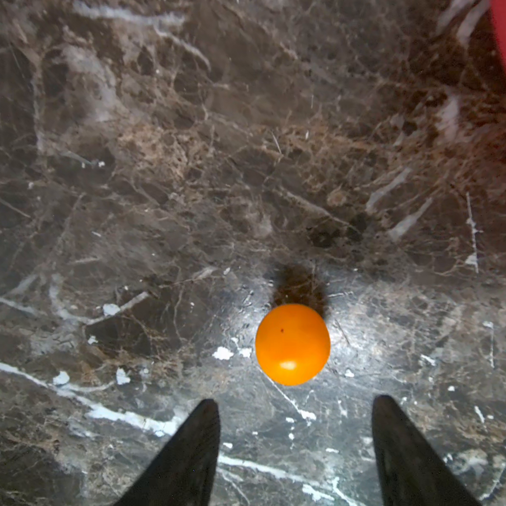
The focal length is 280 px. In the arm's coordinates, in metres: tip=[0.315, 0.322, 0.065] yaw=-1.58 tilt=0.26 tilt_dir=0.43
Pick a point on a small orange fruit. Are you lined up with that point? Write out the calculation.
Small orange fruit: at (293, 340)
Where the gripper would land: (303, 370)
Error right in the image ~ -0.005 m
Error up in the image ~ 0.011 m
Image right, in the arm's axes = (cos(yaw), sin(yaw)) = (cos(-1.58), sin(-1.58)) = (-0.009, -1.000)
Image up, in the arm's axes = (-sin(yaw), cos(yaw)) = (1.000, -0.009)
Move = error right * image right + error up * image up = -0.005 * (-0.009, -1.000) + 0.011 * (1.000, -0.009) = (0.011, 0.005) m
Target = tip + move = (0.315, 0.322) + (0.011, 0.005) = (0.326, 0.327) m
Distance to move = sqrt(0.011**2 + 0.005**2) = 0.012 m
Lined up (within 0.02 m)? 0.012 < 0.02, so yes
